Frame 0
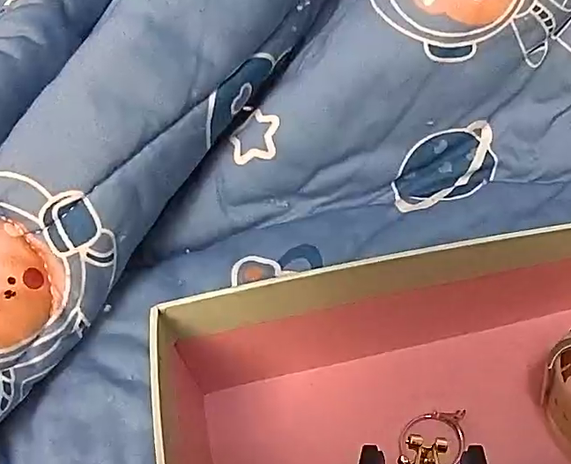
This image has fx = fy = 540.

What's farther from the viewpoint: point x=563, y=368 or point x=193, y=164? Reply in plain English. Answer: Point x=193, y=164 is farther.
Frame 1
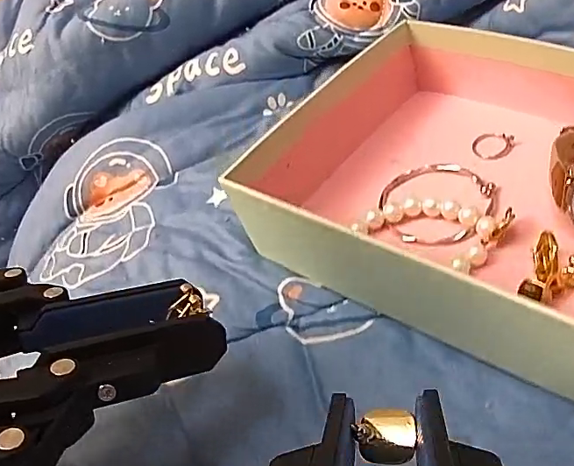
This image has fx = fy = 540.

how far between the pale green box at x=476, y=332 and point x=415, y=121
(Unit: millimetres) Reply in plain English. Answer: roughly 158 mm
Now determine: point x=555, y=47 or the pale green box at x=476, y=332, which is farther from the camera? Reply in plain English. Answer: That's point x=555, y=47.
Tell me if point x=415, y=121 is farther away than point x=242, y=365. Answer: yes
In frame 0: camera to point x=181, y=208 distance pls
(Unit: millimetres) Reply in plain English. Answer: Around 207 mm.
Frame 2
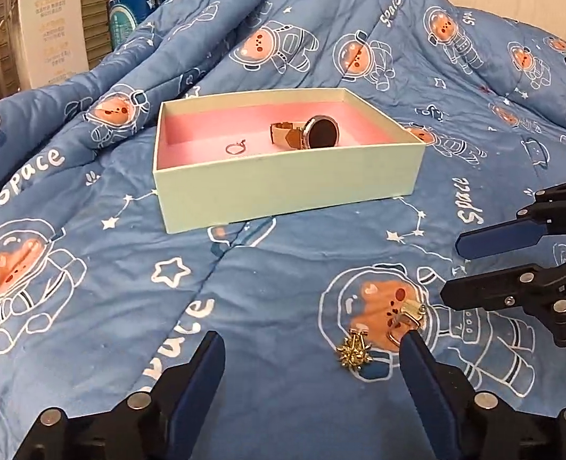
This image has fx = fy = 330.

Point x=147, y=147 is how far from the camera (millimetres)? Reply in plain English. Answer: Its depth is about 307 mm.
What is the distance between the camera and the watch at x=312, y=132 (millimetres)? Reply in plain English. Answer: Close to 285 mm.
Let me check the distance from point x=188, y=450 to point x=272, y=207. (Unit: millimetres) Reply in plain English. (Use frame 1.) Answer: Looks like 101 mm.
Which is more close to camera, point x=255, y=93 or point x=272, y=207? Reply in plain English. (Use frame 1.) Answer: Point x=272, y=207 is nearer the lens.
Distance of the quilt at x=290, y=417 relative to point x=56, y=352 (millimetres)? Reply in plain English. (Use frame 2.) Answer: I'd say 121 mm.
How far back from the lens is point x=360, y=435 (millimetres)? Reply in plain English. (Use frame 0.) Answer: About 152 mm.
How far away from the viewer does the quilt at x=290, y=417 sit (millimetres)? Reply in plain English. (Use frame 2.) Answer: About 118 mm.
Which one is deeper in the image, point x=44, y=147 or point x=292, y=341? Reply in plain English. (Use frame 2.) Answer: Point x=44, y=147 is more distant.
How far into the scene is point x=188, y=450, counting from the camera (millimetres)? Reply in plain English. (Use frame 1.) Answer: Looks like 197 mm.
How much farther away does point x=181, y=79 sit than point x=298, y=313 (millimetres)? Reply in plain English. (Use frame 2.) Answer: Roughly 184 mm farther from the camera.
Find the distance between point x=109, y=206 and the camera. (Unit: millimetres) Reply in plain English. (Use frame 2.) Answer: Looks like 226 mm.
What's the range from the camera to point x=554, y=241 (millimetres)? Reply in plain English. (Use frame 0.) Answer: Approximately 141 mm.
